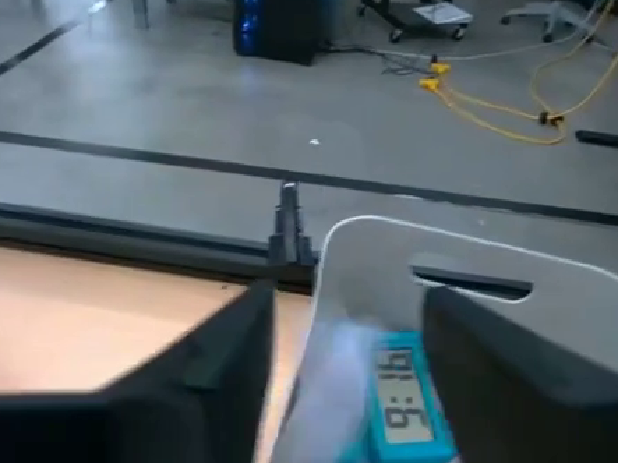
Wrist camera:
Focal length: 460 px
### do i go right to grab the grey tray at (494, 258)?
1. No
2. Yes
2

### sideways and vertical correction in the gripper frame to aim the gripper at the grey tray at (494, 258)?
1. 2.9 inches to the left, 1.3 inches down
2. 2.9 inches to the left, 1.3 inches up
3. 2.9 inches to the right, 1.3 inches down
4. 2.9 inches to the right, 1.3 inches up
3

